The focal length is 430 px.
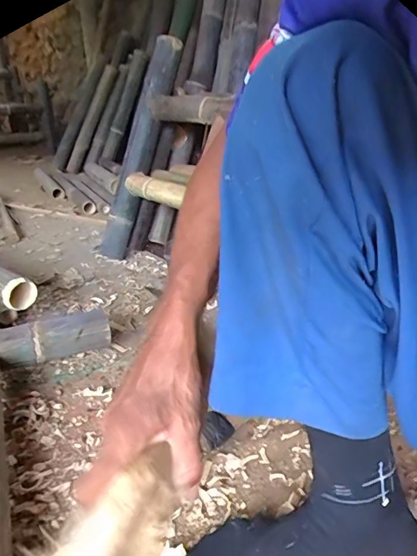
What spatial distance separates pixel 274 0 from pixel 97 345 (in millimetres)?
1062

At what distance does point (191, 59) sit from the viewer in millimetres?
1297

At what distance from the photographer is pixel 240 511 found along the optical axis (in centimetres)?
52.2

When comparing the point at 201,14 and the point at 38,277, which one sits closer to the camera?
the point at 38,277

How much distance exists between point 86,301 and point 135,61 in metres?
1.797

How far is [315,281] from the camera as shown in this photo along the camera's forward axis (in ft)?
0.877

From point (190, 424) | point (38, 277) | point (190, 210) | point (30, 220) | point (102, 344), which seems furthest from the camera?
point (30, 220)

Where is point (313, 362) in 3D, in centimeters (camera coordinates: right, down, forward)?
(7.7, 6.2, 31.0)

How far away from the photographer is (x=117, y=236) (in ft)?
3.961

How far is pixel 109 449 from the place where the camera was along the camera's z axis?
33.6 centimetres

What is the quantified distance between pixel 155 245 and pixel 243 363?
100.5cm

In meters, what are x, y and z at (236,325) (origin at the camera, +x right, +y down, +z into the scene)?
(0.021, 0.036, 0.324)

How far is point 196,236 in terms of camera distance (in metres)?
0.406

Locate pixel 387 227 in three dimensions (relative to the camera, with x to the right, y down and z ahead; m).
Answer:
(0.102, -0.029, 0.244)

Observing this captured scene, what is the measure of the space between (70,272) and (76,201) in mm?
730

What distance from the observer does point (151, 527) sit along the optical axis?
0.317m

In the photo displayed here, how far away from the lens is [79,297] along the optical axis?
1.023 metres

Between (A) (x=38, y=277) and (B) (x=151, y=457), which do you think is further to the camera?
(A) (x=38, y=277)

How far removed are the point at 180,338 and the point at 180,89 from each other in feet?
3.324

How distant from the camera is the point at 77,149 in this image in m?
2.408

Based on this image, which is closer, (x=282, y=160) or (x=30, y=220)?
(x=282, y=160)

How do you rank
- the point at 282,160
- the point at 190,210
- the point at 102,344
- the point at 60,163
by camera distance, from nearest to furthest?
the point at 282,160 < the point at 190,210 < the point at 102,344 < the point at 60,163

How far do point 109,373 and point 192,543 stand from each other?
34.3cm
